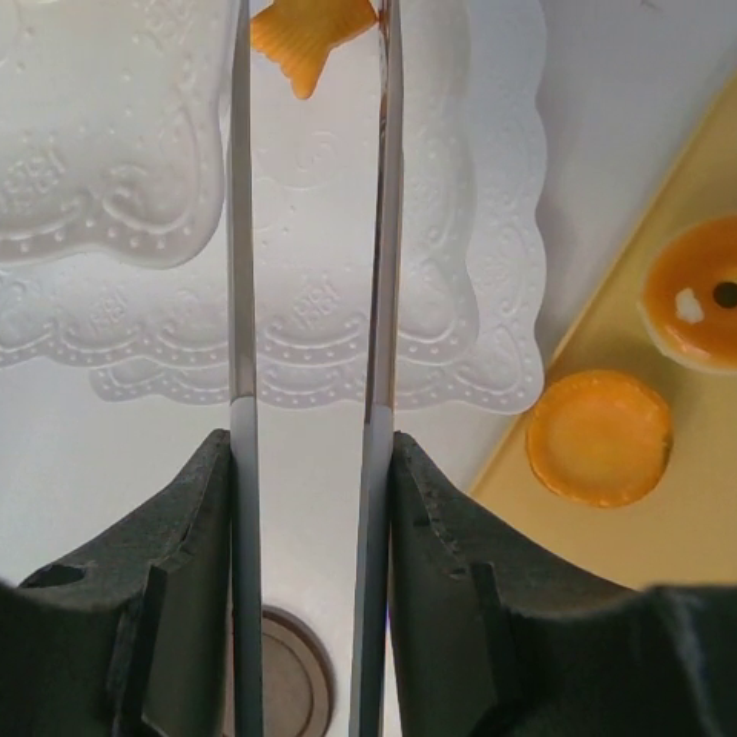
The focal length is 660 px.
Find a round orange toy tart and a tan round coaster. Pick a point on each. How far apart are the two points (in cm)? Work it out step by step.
Round orange toy tart: at (731, 303), depth ≈ 28.0 cm
Tan round coaster: at (297, 668), depth ≈ 36.2 cm
Gap in the image plane ≈ 26.9 cm
Depth gap = 36.2 - 28.0 = 8.2 cm
Total distance = √(gap in the image plane² + depth gap²) = √(26.9² + 8.2²) = 28.1 cm
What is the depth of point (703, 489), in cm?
30.8
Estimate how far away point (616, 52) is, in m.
0.320
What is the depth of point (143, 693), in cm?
6.1
